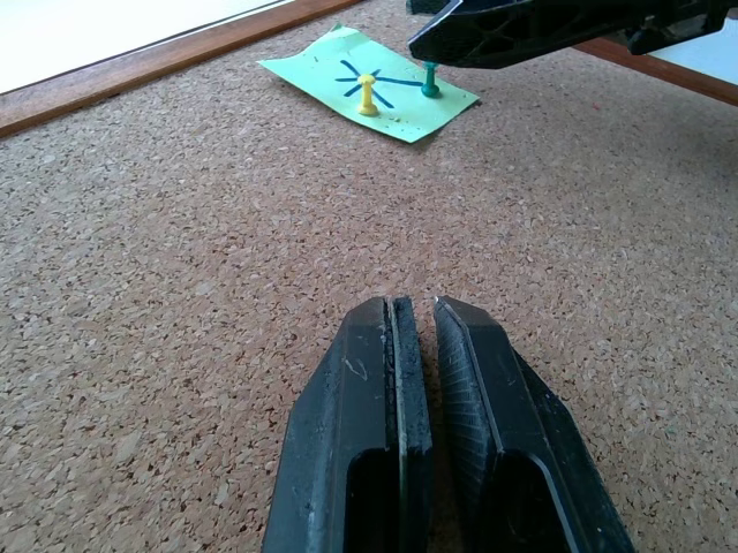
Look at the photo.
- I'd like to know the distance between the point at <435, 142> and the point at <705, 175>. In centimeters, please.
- 10.3 centimeters
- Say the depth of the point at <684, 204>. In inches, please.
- 6.1 inches
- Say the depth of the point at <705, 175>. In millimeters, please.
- 167 millimeters
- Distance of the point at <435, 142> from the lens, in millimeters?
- 163 millimeters
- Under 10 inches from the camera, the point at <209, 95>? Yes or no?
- yes
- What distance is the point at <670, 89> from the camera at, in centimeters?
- 21.1 centimeters
